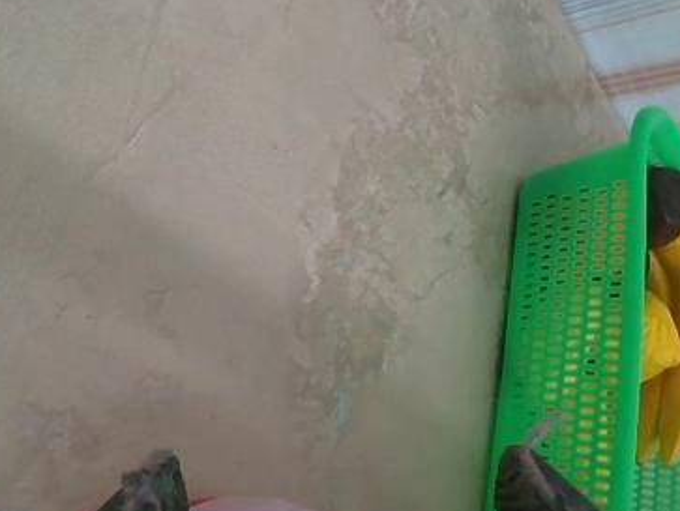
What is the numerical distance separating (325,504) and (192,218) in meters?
0.15

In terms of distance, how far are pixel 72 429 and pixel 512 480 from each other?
19.1 cm

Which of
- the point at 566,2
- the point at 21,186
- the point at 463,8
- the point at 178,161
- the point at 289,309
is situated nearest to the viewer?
the point at 21,186

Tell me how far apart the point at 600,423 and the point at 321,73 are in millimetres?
247

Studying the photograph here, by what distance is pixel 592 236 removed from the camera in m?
0.46

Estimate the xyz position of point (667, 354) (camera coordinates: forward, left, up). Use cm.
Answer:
(53.2, -23.7, -7.2)

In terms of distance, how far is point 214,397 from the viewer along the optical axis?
11.49 inches

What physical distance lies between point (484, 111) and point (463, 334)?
0.497 ft

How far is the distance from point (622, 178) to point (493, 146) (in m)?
0.09

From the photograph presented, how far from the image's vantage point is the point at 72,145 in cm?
24.5

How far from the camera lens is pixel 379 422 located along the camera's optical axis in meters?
0.38

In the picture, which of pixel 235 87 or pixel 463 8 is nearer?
pixel 235 87

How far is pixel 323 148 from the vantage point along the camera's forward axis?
0.35 m

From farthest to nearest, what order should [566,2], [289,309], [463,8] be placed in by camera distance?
[566,2] → [463,8] → [289,309]

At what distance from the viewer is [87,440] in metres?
0.25

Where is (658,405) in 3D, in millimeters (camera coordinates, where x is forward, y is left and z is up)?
(555, -240, -113)

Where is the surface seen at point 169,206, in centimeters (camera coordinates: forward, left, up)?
(27.7, 6.5, 1.9)

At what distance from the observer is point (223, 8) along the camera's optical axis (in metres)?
0.30

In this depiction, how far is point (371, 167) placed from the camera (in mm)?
385

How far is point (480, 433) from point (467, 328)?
0.07 metres

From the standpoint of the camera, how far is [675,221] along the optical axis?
508 mm

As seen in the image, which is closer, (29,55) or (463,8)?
(29,55)

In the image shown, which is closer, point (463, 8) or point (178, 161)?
point (178, 161)
